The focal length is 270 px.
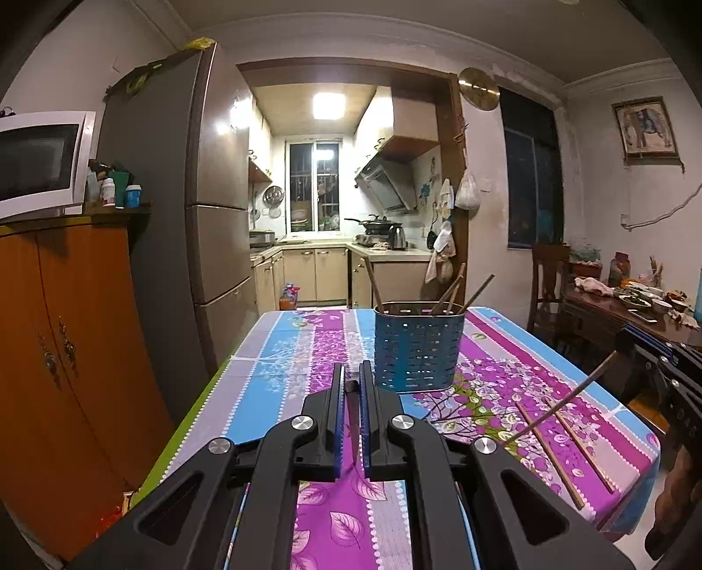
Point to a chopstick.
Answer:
(351, 421)

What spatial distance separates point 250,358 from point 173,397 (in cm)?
71.0

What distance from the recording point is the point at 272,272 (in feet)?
7.788

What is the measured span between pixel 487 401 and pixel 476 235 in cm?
145.3

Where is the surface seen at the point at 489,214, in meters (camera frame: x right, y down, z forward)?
(0.929, -0.559, 1.565)

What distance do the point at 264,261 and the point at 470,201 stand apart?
1.547m

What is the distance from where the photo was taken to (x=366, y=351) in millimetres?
586

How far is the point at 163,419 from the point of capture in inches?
31.57

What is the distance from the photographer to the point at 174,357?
883 mm

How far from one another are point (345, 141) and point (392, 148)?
1722 mm

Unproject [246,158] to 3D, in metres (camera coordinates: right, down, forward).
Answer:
(-0.532, -0.717, 1.182)

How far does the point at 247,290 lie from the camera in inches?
50.54

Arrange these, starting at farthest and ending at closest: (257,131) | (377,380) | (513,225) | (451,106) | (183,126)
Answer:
(257,131) > (513,225) > (451,106) > (183,126) > (377,380)

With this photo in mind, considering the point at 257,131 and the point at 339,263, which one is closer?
the point at 257,131

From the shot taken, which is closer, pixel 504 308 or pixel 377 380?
pixel 377 380

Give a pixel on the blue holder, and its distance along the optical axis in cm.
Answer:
(417,350), 40.9 cm

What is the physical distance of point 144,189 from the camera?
722 mm

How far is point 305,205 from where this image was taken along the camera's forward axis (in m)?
3.546

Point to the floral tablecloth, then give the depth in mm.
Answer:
(281, 376), 484 mm

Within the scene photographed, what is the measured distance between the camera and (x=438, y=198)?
1.698m
